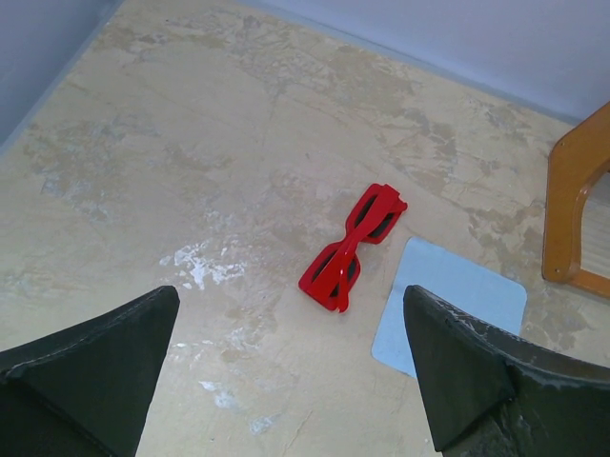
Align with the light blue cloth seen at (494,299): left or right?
right
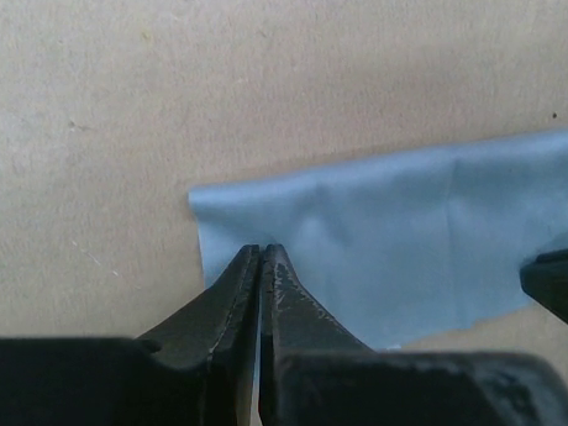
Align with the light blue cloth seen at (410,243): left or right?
right
